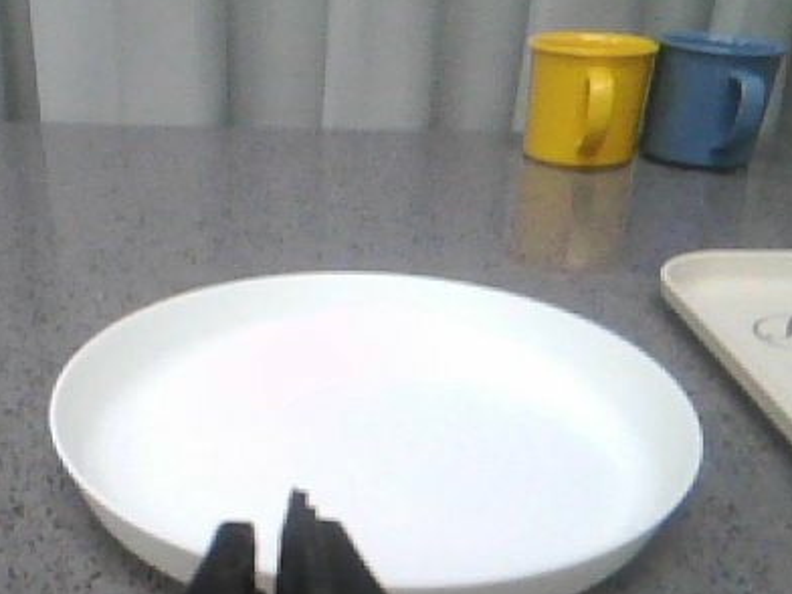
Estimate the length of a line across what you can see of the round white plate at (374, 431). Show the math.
Physical size ≈ 17.3 cm
Edges: (58, 378), (682, 502)
Size in the image = √((682 - 58)² + (502 - 378)²) = 636 px
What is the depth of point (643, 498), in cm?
26.7
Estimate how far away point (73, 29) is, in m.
0.67
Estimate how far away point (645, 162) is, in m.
0.62
